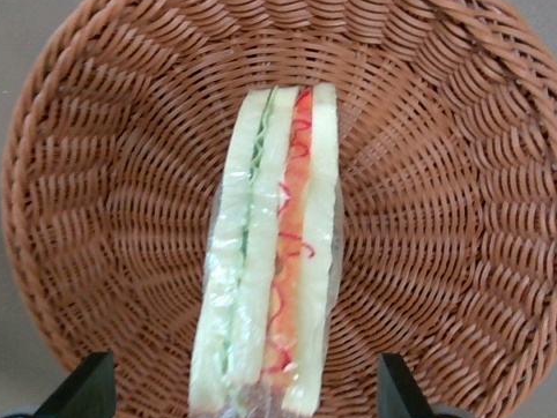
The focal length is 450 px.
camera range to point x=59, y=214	25 cm
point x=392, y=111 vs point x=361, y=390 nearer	point x=392, y=111
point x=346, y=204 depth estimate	25 cm
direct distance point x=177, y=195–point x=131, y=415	13 cm
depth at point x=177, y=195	26 cm
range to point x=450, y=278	26 cm
